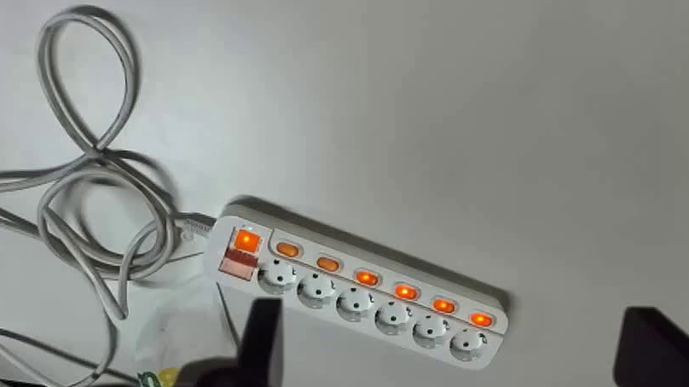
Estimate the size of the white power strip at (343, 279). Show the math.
Actual size ≈ 31.5 cm
Endpoints: (211, 234), (504, 335)
Size in pixels = √((504 - 211)² + (335 - 234)²) = 310 px
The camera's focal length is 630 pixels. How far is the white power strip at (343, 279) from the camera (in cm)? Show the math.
Distance from the camera = focal length · actual size / size in pixels = 630 · 31.5 / 310 = 64.0 cm
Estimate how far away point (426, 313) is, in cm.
64.0
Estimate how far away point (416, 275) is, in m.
0.634
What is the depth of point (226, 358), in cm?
69.6
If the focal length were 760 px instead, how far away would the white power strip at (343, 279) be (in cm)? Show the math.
Distance from the camera = focal length · actual size / size in pixels = 760 · 31.5 / 310 = 77.2 cm
